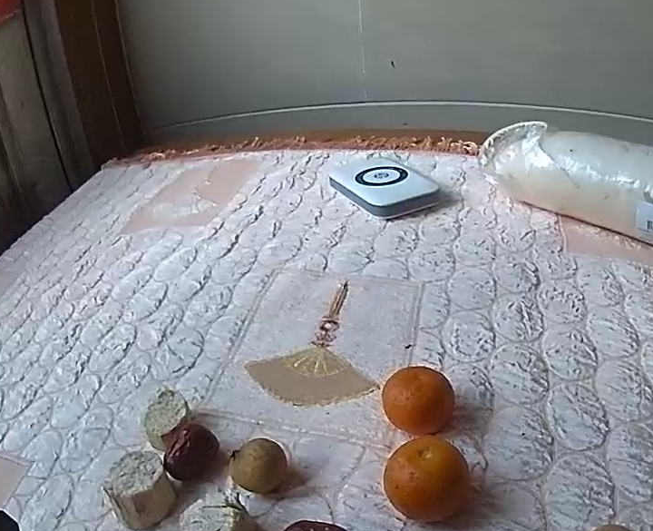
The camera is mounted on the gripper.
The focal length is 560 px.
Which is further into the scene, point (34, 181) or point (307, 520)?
point (34, 181)

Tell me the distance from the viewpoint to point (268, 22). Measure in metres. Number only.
0.747

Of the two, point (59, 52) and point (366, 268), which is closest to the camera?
point (366, 268)

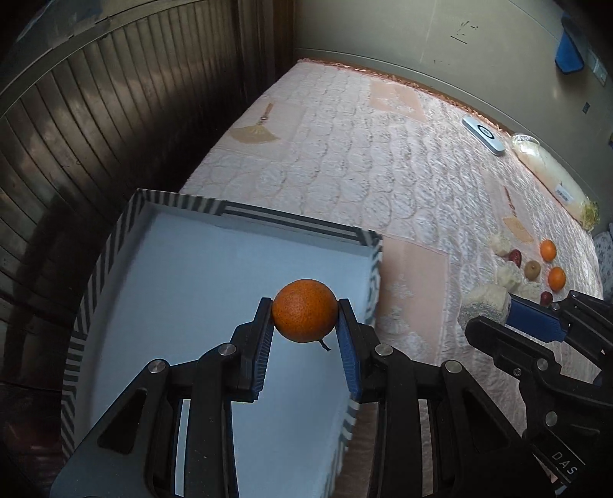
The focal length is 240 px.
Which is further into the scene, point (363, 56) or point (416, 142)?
point (363, 56)

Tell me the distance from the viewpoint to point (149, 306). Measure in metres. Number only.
0.169

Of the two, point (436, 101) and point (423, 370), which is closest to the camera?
point (423, 370)

